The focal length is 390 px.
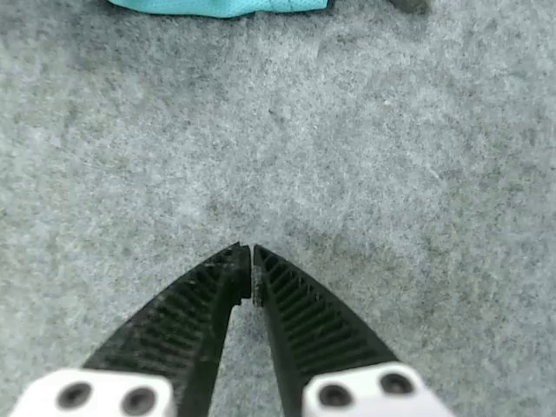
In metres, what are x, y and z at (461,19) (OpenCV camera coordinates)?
(0.075, -0.073, 0.158)

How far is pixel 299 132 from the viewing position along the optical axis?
0.150 m

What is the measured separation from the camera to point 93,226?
142 mm

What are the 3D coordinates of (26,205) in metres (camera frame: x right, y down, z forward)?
(-0.087, 0.001, 0.139)

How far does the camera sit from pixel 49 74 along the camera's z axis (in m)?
0.146

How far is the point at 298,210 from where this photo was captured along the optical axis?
0.147 meters

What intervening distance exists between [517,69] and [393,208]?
3.00 inches

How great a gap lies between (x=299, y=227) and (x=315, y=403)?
80 mm

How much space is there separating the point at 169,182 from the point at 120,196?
1.8 centimetres

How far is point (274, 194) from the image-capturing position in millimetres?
147

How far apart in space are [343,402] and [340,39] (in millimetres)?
130

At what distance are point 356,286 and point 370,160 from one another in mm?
48

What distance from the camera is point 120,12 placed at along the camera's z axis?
15.0 cm

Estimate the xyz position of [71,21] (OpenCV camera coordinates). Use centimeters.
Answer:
(-7.6, -6.8, 14.8)

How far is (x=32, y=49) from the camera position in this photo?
0.147 meters

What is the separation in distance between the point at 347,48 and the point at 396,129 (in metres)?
0.037

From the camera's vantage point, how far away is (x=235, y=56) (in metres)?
0.151

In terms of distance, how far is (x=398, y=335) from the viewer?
0.475 feet
